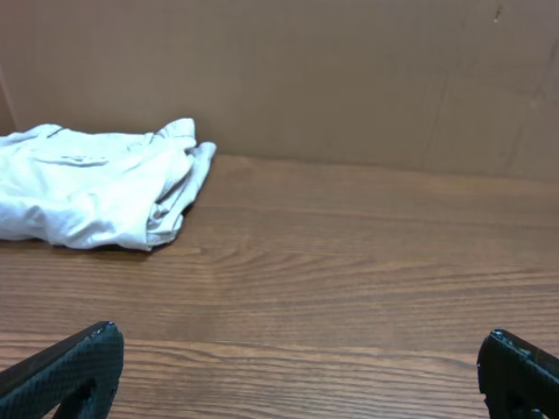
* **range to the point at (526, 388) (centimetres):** 7.3
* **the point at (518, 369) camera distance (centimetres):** 7.6
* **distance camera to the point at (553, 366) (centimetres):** 6.9
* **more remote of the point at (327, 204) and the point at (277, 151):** point at (277, 151)
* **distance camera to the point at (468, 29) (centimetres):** 50.2
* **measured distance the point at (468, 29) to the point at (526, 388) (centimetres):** 55.6
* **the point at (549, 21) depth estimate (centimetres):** 49.0
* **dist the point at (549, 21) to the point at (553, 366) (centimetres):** 60.0
